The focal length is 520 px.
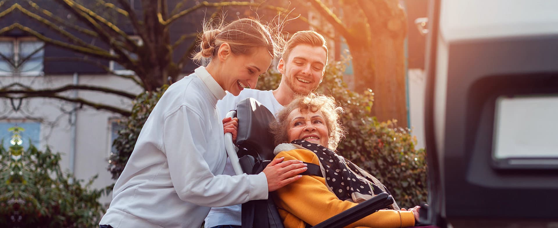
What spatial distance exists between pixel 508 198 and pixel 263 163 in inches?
52.6

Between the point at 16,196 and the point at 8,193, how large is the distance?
0.12m

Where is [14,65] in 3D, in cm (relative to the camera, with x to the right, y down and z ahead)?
(-661, -122, 1298)

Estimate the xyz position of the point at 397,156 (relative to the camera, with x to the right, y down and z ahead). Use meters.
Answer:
(1.27, 0.46, 5.53)

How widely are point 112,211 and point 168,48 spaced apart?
8.18 meters

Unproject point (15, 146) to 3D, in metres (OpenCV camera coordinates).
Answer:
(-3.74, 0.46, 7.35)

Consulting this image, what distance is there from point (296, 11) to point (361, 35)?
456 centimetres

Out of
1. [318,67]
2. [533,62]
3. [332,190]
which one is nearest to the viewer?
[533,62]

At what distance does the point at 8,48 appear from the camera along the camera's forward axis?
57.1ft

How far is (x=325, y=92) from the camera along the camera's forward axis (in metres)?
5.46

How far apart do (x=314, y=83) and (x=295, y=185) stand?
1.38m

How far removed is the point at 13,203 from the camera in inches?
272

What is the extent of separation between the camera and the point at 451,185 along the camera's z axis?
4.53ft

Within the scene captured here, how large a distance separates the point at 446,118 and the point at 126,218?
1.38 metres

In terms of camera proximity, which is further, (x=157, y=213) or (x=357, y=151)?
(x=357, y=151)

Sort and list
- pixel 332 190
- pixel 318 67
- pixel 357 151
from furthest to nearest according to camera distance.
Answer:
pixel 357 151, pixel 318 67, pixel 332 190

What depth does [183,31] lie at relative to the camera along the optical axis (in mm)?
17203

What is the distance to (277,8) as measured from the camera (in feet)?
32.2

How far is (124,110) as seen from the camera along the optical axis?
34.2 ft

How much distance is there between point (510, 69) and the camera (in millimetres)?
1299

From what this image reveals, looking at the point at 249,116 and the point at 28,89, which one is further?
the point at 28,89

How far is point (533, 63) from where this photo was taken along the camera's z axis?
50.7 inches
